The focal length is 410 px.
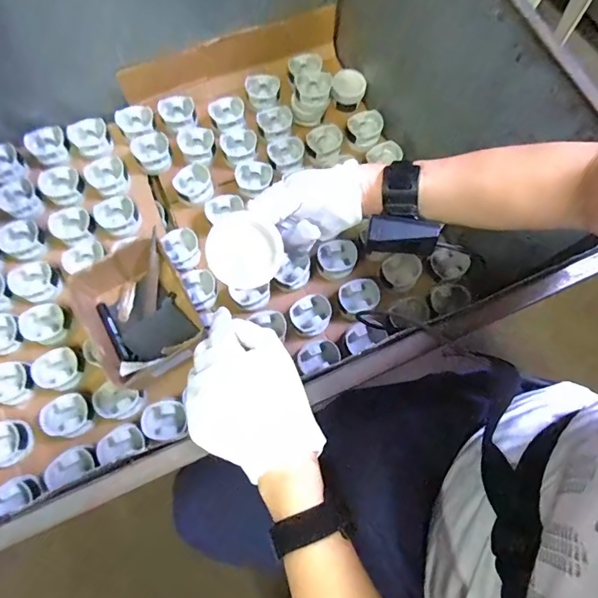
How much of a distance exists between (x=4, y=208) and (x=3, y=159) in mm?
108

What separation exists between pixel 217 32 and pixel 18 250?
0.586 m

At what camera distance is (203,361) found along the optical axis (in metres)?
0.345

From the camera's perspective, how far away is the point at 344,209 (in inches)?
17.12

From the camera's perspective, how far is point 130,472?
0.350m

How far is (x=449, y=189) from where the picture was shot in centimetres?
39.8

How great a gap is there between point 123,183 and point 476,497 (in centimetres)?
80.6

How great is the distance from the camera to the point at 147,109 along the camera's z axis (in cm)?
88.3

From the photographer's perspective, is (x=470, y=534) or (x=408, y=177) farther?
(x=408, y=177)

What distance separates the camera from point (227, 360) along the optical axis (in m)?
0.340

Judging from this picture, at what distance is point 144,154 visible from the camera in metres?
0.859

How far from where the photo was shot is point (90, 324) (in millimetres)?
689

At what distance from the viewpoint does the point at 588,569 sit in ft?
0.713

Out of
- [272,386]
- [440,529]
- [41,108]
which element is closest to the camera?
[272,386]

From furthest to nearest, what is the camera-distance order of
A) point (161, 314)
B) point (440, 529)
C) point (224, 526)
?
point (161, 314)
point (224, 526)
point (440, 529)

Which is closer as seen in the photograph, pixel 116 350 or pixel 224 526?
pixel 224 526

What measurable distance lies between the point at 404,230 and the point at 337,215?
7.3 centimetres

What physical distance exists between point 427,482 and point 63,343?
67.5cm

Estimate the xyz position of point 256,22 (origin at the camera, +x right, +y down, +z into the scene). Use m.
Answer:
(-0.088, -0.574, 0.859)

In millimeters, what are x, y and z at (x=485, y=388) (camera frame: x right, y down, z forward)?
(204, 98, 454)

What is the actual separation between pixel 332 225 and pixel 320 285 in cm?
37.6

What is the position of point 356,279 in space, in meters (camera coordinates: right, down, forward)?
(0.110, -0.037, 0.788)
